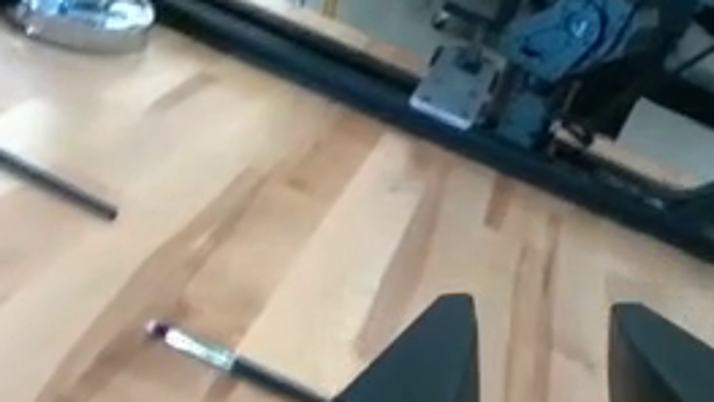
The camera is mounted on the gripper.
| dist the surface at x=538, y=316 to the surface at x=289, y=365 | 16.8 centimetres |
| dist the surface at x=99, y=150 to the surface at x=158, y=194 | 4.6 centimetres |
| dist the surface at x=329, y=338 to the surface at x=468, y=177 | 24.0 centimetres |
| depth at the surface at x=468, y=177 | 62.4 centimetres |
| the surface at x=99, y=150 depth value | 49.2 centimetres |
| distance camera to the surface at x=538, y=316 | 49.4 centimetres |
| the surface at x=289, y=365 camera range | 39.2 centimetres |
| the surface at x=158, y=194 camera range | 47.4 centimetres |
